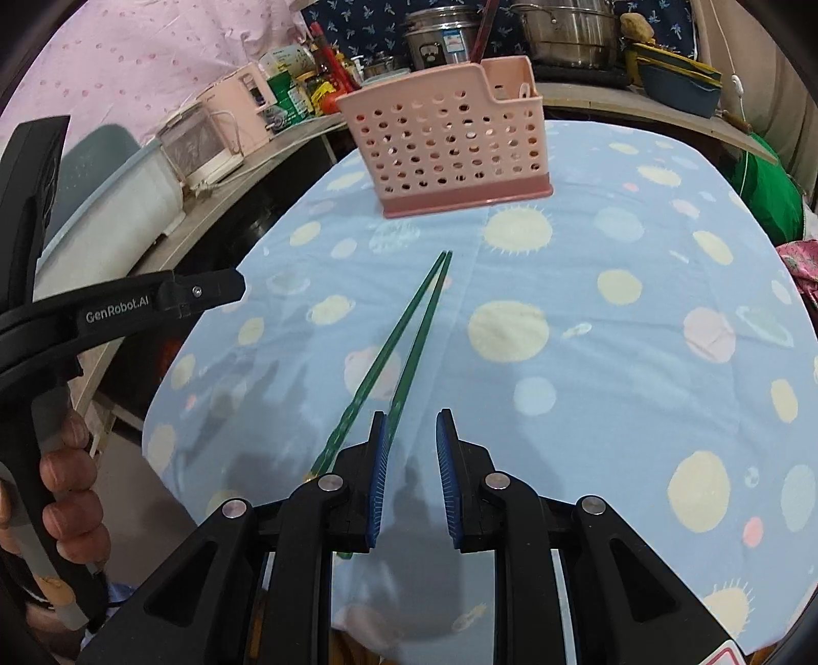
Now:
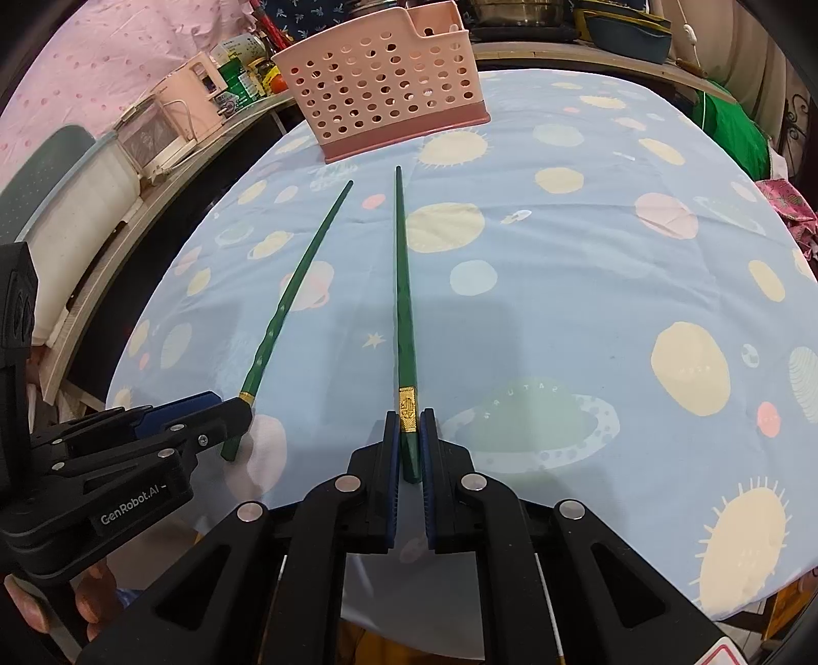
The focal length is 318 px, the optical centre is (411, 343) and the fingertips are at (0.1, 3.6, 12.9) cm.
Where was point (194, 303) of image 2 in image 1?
[247, 354]
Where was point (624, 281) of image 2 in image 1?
[661, 411]
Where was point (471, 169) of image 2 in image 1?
[537, 260]
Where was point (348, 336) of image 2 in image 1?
[417, 439]
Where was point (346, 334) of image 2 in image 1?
[415, 437]
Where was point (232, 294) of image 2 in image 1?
[290, 357]
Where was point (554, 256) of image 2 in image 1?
[607, 380]
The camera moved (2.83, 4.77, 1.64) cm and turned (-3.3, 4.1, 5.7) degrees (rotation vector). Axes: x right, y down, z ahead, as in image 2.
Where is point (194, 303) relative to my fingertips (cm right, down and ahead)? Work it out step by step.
Match in image 1: (247, 354)
Lens distortion: too large to triangulate
Depth by eye ≈ 23.9 cm
Right of the camera ≈ -19.9 cm
Down from the camera ≈ -3.7 cm
From the fingertips = (right, down, depth) - fingertips = (-19.9, -3.7, 23.9) - (0.1, 3.6, 12.9) = (-20.0, -7.3, 11.0) cm
Between the fingers? no
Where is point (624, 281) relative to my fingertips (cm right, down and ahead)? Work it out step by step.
Match in image 1: (661, 411)
Lens distortion: too large to triangulate
Depth by eye ≈ 13.1 cm
Right of the camera ≈ 10.7 cm
Down from the camera ≈ -3.1 cm
From the fingertips = (right, down, depth) - fingertips = (10.7, -3.1, 13.1) - (0.1, 3.6, 12.9) = (10.6, -6.7, 0.2) cm
Between the fingers? no
